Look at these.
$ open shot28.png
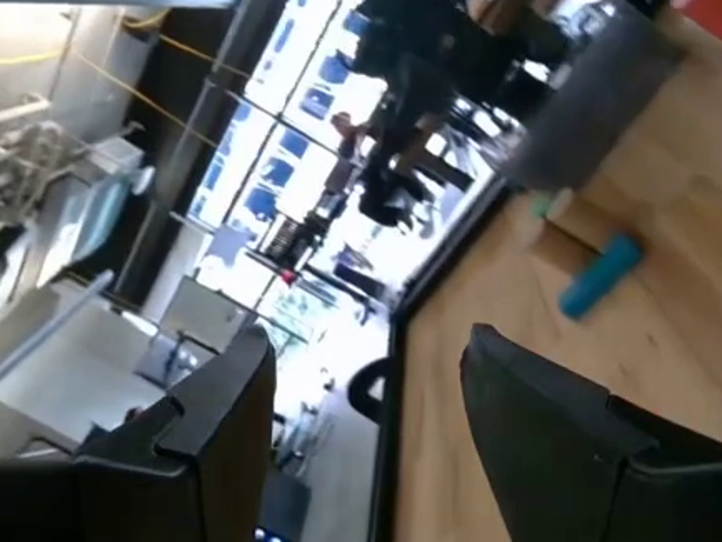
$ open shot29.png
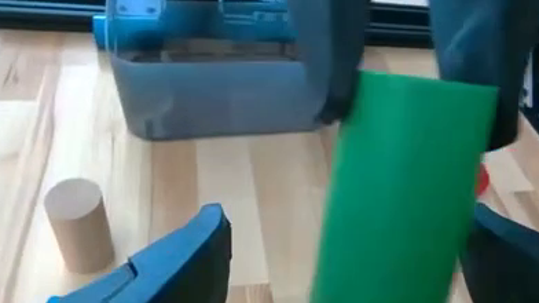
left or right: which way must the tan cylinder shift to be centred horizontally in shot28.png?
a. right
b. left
b.
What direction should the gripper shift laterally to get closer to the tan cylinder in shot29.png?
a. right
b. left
b.
